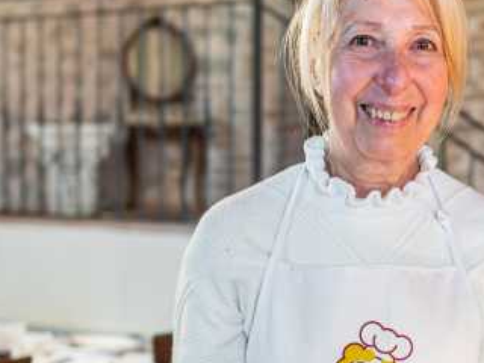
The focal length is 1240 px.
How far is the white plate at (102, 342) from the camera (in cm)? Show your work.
Endpoints: (69, 341), (146, 345)
Physical size: about 25.1 cm
Size in the image = sqrt((146 - 69)^2 + (345 - 341)^2) = 77 px
Depth = focal length * physical size / size in the image = 1240 * 25.1 / 77 = 404.2 cm
